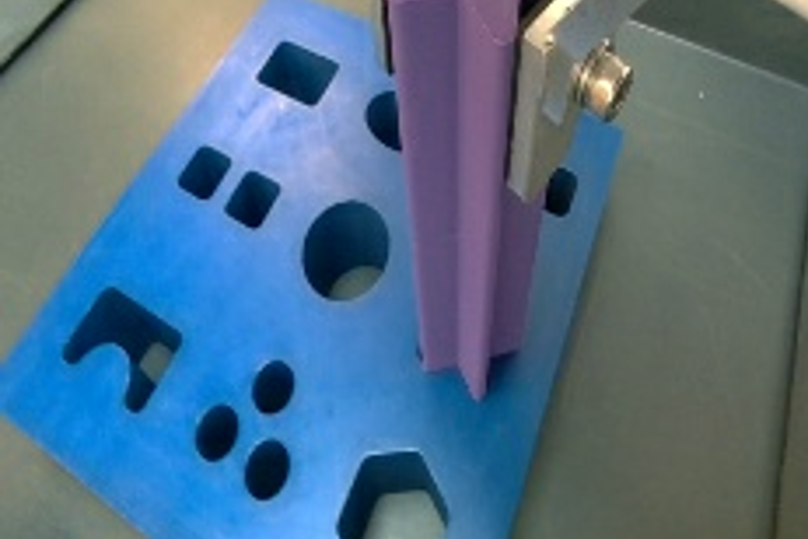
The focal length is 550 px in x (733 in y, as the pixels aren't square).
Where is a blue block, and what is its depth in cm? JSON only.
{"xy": [197, 369], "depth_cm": 24.3}
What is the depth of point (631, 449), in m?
0.270
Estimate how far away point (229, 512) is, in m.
0.216
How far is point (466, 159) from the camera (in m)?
0.144
